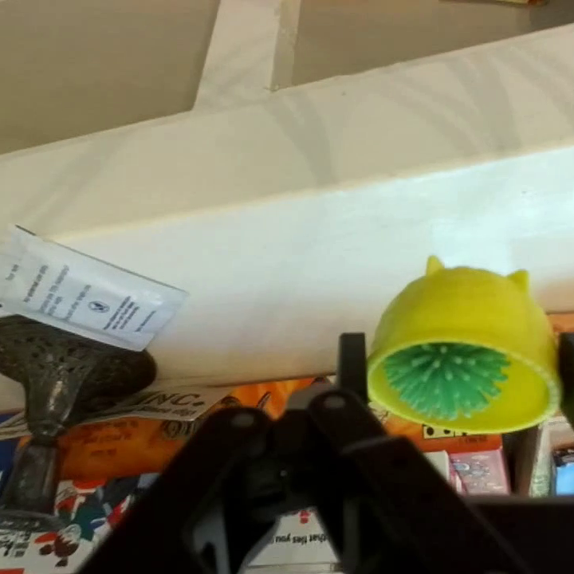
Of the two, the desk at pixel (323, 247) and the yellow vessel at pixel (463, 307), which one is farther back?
The desk
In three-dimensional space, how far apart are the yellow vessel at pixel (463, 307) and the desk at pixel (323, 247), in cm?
10.7 cm
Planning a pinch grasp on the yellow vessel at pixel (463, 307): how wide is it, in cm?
4.8 cm
